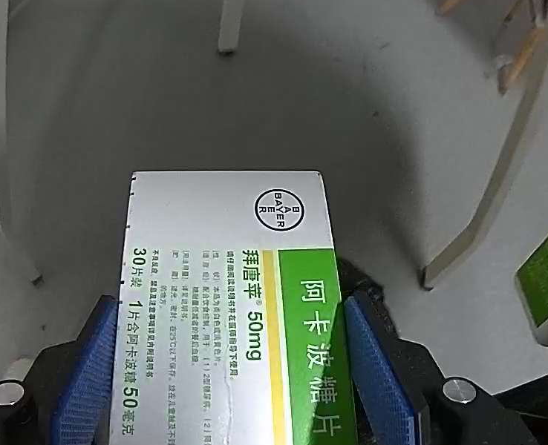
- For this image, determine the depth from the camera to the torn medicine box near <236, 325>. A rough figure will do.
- 11 cm
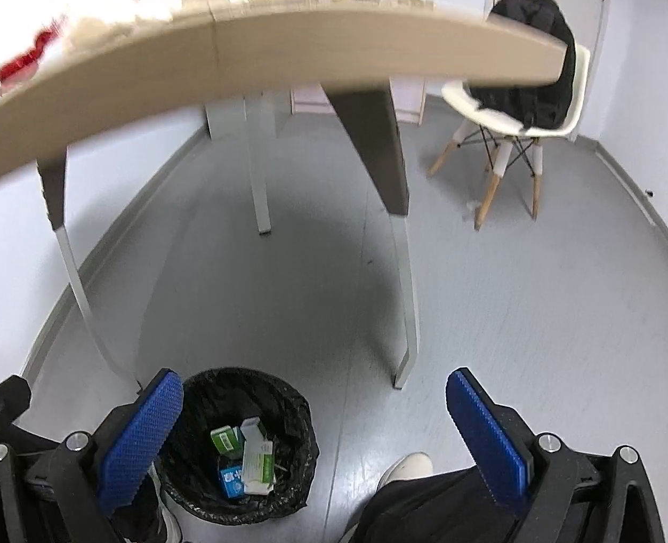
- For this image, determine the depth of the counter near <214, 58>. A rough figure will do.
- 6 cm
